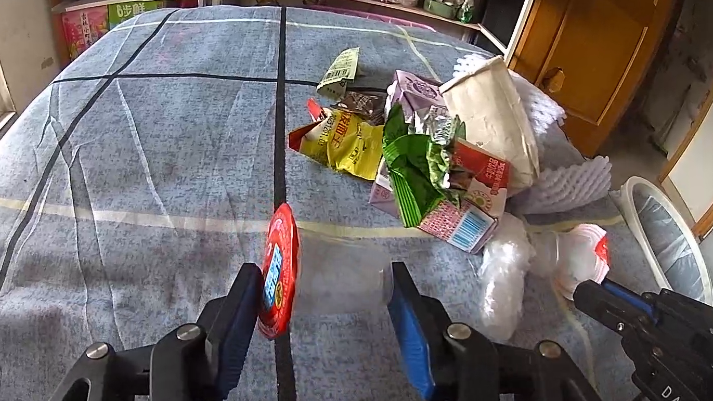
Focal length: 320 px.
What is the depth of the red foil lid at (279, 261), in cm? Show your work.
Real span ≈ 4.4 cm
Endpoints: (272, 339), (286, 202)
Apparent span = √((286 − 272)² + (339 − 202)²) = 138 px
Depth = focal length × real span ÷ apparent span = 320 × 4.4 ÷ 138 = 10.2 cm
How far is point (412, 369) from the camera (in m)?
0.08
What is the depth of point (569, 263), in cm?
15.9
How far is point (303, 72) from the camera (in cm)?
28.5
